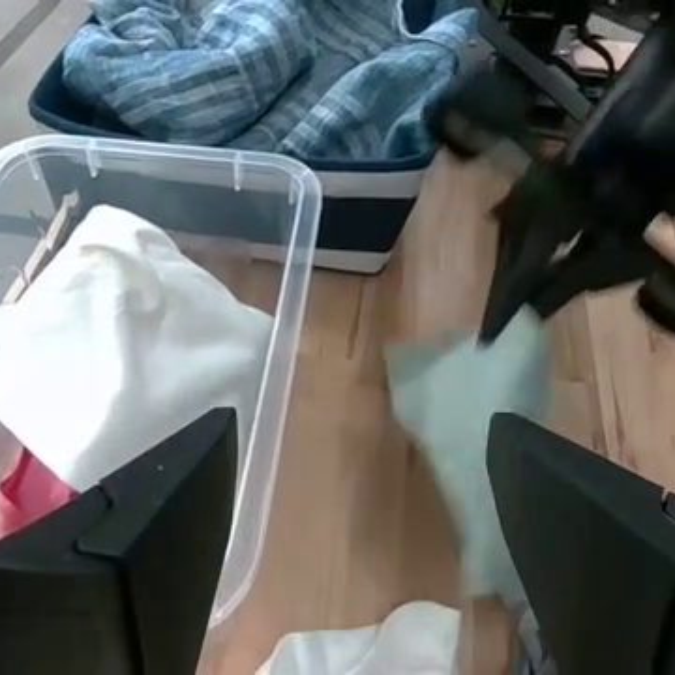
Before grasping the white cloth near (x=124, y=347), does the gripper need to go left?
yep
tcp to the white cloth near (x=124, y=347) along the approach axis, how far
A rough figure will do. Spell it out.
six inches
